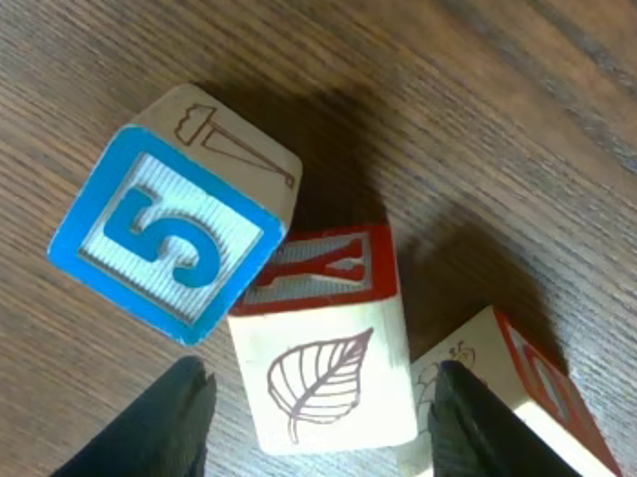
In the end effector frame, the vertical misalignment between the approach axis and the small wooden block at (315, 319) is 0.8 centimeters up.
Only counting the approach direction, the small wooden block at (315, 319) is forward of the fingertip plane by 0.7 centimeters.
